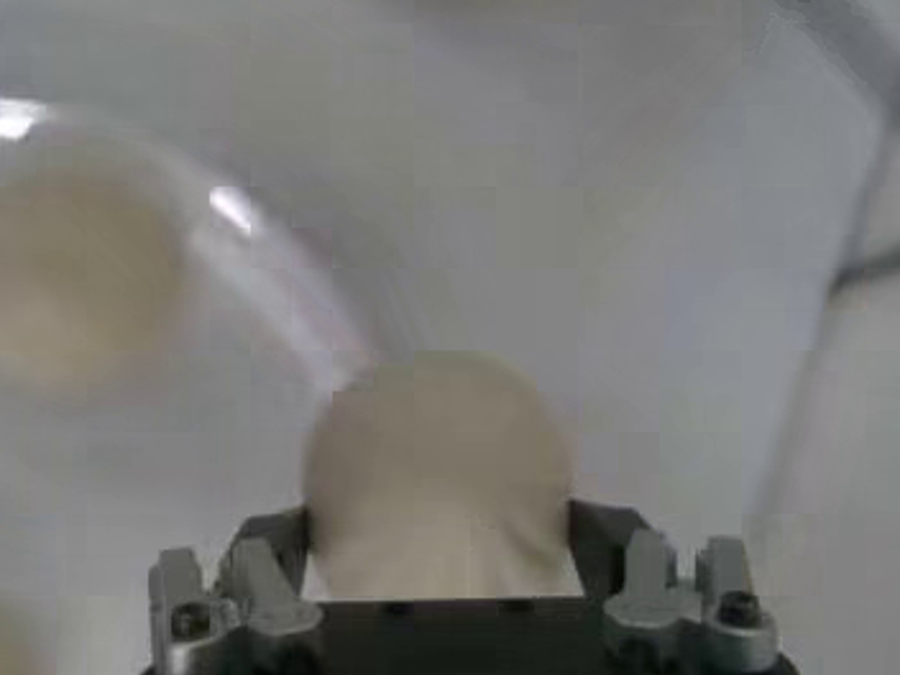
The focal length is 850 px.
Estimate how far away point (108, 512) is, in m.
0.335
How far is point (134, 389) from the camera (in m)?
0.336
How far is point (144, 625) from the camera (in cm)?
33.9
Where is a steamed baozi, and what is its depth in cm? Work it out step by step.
Position in the image: (438, 471)
Edge pixels: (305, 480), (571, 471)
Span in pixels = sqrt((571 - 305)**2 + (480 - 471)**2) = 266 px
Real span ~ 7.5 cm
Distance = focal length * real span / span in pixels = 850 * 7.5 / 266 = 24.0 cm
